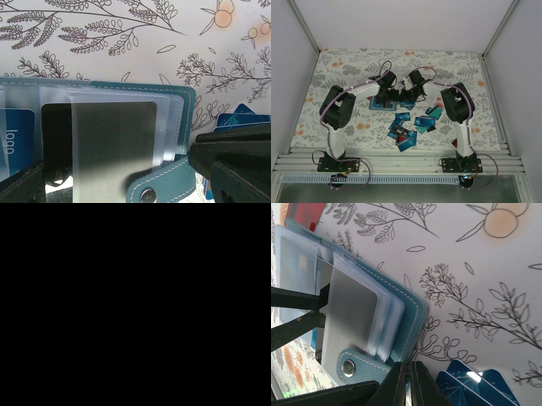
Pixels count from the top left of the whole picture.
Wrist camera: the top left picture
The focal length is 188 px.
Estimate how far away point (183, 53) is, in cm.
10.2
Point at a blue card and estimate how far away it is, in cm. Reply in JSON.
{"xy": [18, 133], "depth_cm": 8.2}
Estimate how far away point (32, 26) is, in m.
0.083
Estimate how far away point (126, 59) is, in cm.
9.6
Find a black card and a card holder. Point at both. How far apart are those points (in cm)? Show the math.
Black card: pixel (56, 133), depth ≈ 8.5 cm
Card holder: pixel (186, 97), depth ≈ 10.4 cm
Gap across the image ≈ 6.8 cm
Depth gap = 10.4 − 8.5 = 1.9 cm
Total distance = √(gap across the image² + depth gap²) = √(6.8² + 1.9²) = 7.1 cm
